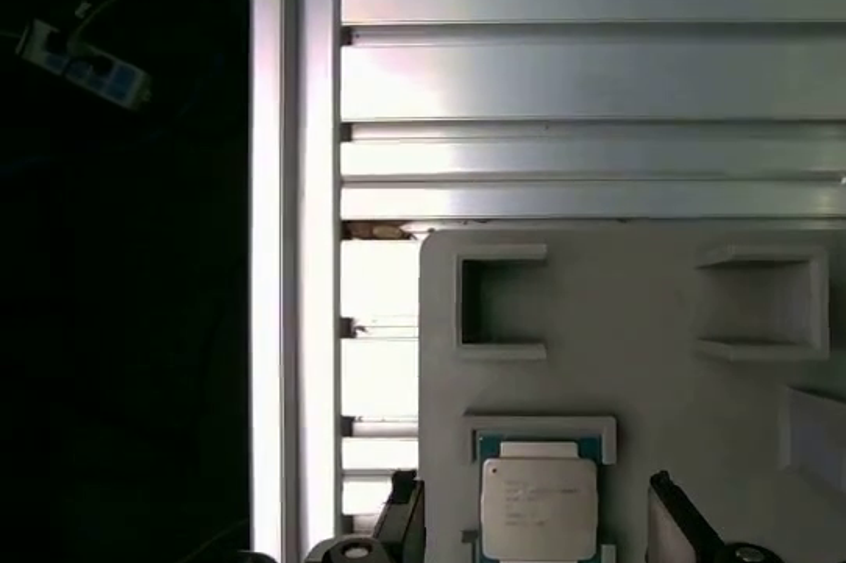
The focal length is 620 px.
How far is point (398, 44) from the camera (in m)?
0.253
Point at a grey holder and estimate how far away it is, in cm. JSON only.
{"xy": [765, 292], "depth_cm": 24.0}
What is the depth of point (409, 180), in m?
0.253
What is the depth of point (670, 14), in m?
0.250
